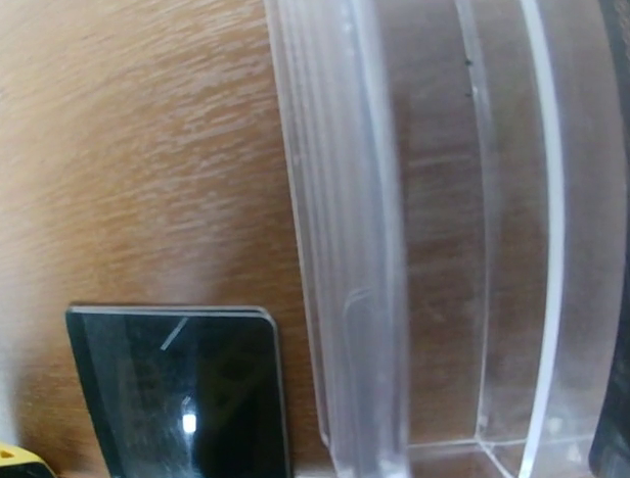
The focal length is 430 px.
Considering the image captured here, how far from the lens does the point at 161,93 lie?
74 millimetres

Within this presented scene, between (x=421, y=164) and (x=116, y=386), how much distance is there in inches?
3.26

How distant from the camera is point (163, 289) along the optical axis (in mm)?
82

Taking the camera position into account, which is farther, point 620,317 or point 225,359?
point 225,359

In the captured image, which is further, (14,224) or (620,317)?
(14,224)

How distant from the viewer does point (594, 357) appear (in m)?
0.065

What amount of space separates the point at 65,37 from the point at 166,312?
6.6 centimetres

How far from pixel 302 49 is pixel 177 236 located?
41mm

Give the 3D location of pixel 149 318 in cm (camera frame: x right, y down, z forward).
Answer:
(-3.4, 1.6, 8.4)

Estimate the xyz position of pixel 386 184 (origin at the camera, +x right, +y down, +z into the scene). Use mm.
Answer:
(11, -9, 67)

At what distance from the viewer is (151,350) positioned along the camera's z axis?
86 millimetres

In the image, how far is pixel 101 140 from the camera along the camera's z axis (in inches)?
3.07

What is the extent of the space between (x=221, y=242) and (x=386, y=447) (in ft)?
0.170

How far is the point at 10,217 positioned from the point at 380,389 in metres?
0.096

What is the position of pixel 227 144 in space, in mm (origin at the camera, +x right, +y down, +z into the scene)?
(-15, -17, 73)

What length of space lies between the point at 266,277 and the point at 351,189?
2.2 centimetres

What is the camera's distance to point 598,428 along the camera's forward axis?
0.218 ft

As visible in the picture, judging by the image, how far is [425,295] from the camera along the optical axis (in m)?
0.070

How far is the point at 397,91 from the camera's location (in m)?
0.063

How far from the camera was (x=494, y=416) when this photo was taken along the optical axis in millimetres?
71
